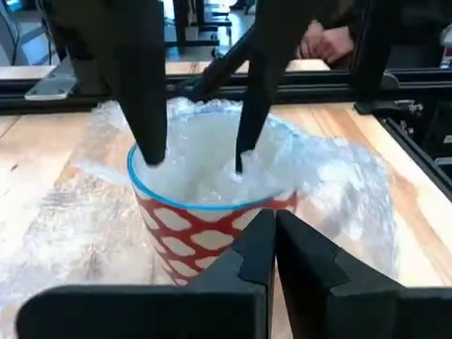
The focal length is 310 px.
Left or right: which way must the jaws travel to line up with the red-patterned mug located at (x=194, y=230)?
Left
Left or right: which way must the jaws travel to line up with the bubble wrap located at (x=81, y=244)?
Left
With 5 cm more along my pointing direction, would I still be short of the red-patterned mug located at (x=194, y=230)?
No
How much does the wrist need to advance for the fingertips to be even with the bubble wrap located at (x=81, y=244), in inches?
3.8 in
